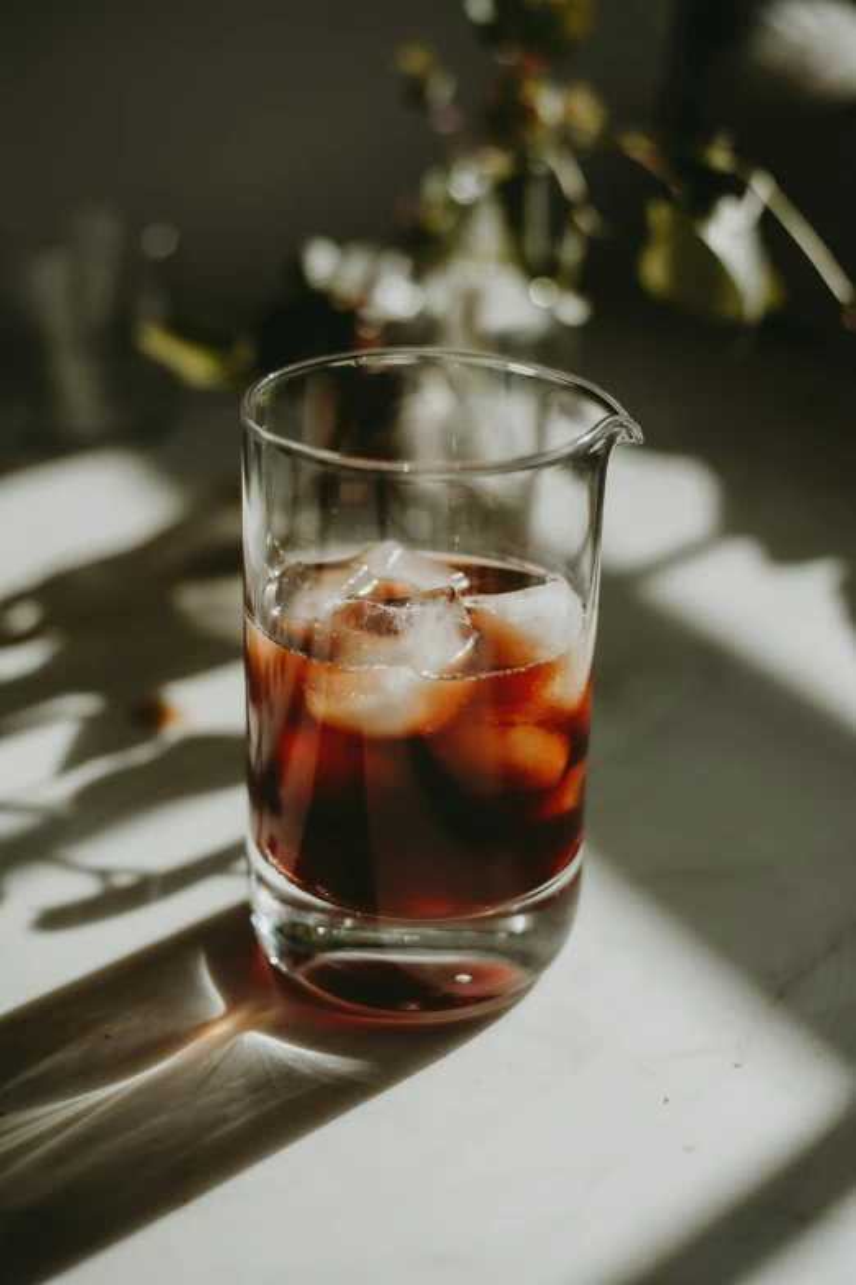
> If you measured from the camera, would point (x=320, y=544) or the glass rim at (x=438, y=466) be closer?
It looks like the glass rim at (x=438, y=466) is nearer.
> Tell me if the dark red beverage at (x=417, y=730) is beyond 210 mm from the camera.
Yes.
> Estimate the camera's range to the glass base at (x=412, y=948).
Close to 50.3 cm.
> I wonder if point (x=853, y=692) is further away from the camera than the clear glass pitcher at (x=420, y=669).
Yes.
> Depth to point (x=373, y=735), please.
Looks like 48.7 cm.
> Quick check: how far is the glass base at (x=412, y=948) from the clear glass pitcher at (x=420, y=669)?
Around 7.0 cm.
